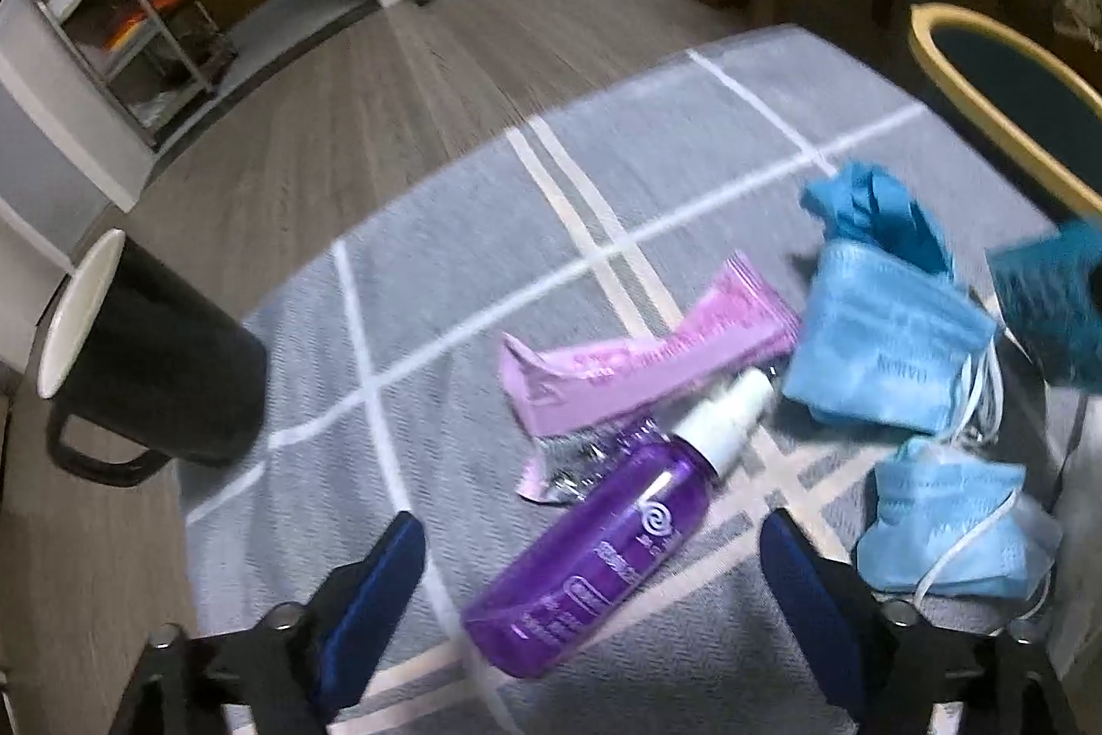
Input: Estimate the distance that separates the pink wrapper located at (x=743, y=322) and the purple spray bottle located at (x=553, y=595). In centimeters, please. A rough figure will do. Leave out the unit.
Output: 11
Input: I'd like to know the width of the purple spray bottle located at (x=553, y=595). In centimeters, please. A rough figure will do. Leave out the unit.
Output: 3
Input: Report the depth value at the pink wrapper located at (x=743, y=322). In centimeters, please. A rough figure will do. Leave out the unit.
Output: 17
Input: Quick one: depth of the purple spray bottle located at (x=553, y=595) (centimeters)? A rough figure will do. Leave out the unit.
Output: 13
